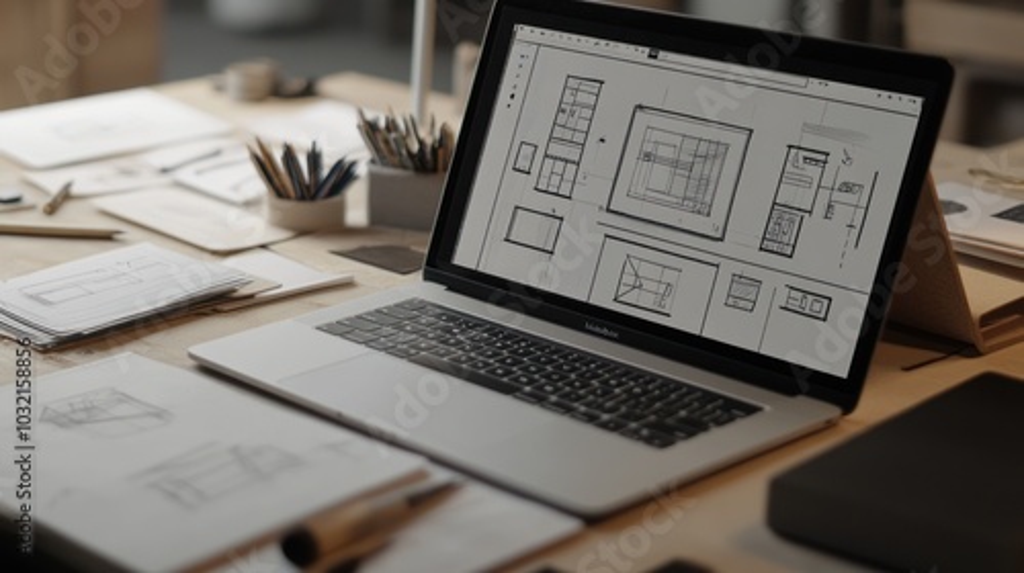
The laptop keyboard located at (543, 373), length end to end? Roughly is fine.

0.3 m

